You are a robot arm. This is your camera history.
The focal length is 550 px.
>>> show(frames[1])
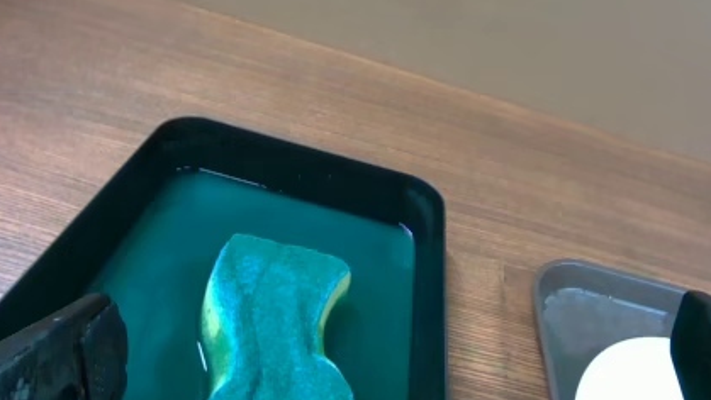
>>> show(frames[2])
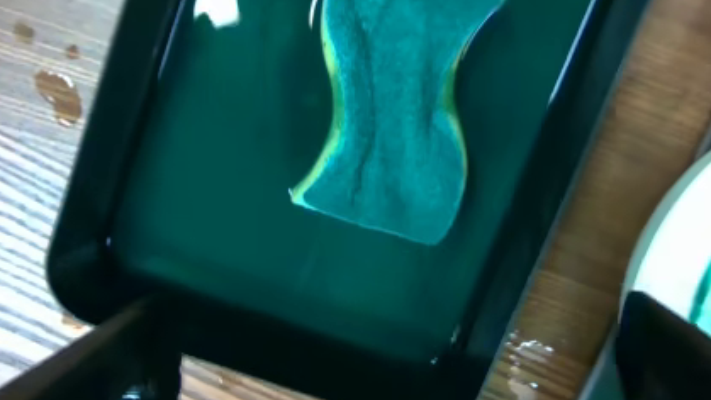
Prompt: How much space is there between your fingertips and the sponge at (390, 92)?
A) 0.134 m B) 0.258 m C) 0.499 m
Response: A)

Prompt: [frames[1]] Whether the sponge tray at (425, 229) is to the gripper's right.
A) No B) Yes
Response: B)

